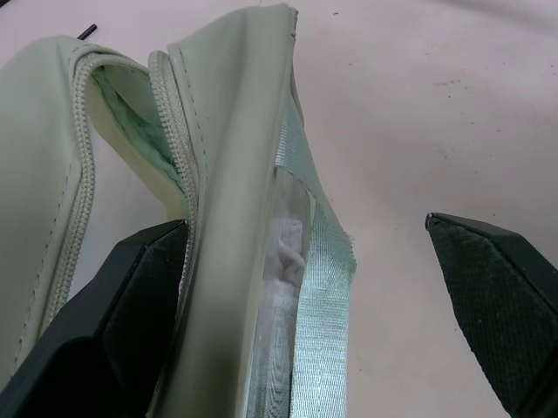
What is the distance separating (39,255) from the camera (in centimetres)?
8.7

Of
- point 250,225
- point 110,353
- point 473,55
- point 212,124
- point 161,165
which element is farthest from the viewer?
point 473,55

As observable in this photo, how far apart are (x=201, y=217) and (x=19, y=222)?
0.048 metres

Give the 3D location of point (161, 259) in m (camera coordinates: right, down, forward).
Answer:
(-0.028, 0.011, 0.080)

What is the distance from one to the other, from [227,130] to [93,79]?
0.051m

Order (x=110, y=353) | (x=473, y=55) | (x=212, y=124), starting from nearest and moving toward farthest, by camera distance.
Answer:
(x=110, y=353)
(x=212, y=124)
(x=473, y=55)

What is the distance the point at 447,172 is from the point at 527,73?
10.9 cm

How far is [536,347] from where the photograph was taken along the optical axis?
0.060 meters

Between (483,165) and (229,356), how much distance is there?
0.223 m

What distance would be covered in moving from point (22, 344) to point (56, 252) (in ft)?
0.075

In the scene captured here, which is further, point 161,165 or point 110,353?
point 161,165

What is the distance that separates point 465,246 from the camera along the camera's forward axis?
0.273 ft

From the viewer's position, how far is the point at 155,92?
4.07 inches

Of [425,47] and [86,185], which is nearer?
[86,185]

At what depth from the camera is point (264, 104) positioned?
0.091 meters

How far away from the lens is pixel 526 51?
0.261 meters

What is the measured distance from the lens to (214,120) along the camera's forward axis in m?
0.101

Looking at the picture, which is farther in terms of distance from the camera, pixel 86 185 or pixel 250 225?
pixel 86 185

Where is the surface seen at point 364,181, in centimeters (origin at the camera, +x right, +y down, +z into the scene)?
(5.7, -2.0, 23.2)

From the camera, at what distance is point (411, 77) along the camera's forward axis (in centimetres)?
26.3

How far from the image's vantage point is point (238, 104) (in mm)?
92

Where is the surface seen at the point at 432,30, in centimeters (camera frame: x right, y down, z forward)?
(12.5, -15.0, 28.0)

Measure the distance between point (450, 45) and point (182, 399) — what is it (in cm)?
30.7
